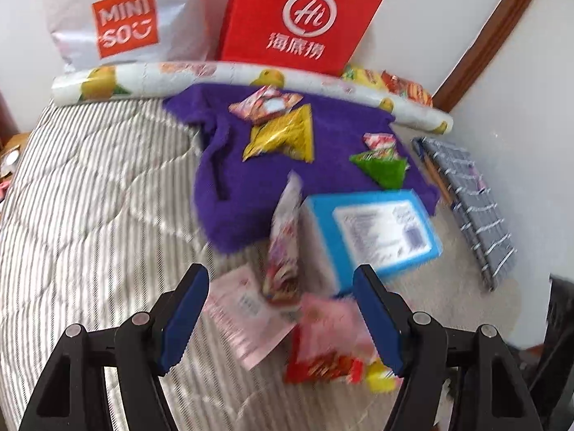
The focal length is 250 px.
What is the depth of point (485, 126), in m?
0.55
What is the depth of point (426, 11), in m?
0.40
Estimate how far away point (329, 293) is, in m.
0.19
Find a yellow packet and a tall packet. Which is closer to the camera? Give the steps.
Yellow packet: at (281, 135), depth ≈ 27.7 cm
Tall packet: at (285, 246), depth ≈ 21.0 cm
Depths: 21.0 < 27.7
Closer to the camera: tall packet
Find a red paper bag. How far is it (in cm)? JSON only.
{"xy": [302, 4], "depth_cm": 28.7}
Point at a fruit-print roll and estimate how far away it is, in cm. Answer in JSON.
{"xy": [130, 80], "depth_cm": 26.1}
